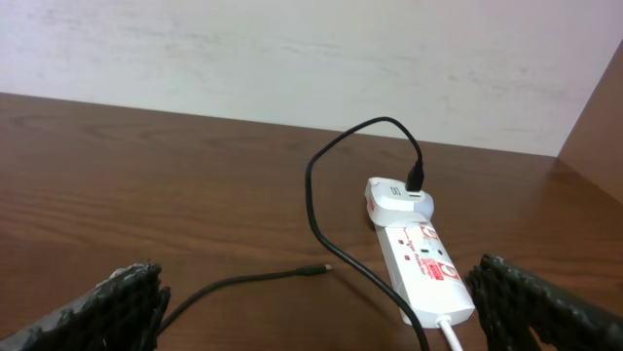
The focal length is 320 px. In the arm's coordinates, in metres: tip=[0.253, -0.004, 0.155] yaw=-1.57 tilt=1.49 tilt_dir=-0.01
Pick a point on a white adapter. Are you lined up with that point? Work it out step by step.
White adapter: at (394, 198)
Going straight down, the gripper lands: below the image
Gap right in the image ≈ 0.108 m
Gap up in the image ≈ 0.231 m
Image right, in the arm's axes = (cos(yaw), sin(yaw)) = (cos(-1.57), sin(-1.57)) = (0.001, -1.000)
Image up, in the arm's axes = (-sin(yaw), cos(yaw)) = (1.000, 0.001)
Move = gap right × image right + gap up × image up = 0.108 × (0.001, -1.000) + 0.231 × (1.000, 0.001) = (0.231, -0.108) m
New position = tip + move = (0.253, -0.004) + (0.231, -0.108) = (0.484, -0.112) m
Length of the move = √(0.231² + (-0.108)²) = 0.255 m
Lined up (within 0.02 m)? 0.255 ≥ 0.02, so no
